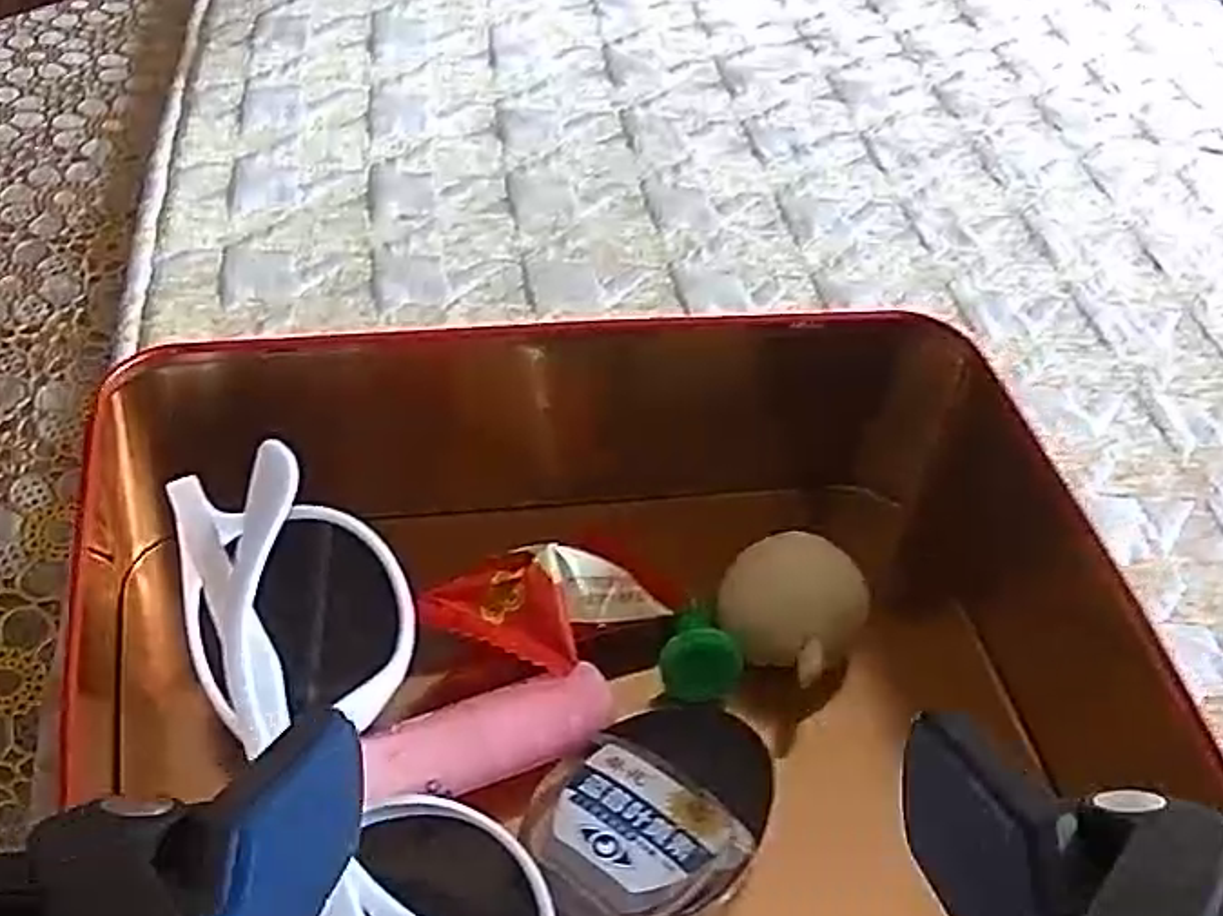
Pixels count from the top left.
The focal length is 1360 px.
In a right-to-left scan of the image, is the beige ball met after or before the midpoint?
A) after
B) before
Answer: B
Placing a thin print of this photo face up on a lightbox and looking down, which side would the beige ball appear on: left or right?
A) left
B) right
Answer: B
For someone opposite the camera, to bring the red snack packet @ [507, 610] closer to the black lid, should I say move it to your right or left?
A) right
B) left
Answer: B
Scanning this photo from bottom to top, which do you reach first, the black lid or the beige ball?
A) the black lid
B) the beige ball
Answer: A
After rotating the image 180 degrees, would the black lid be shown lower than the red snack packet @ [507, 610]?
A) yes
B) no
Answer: B
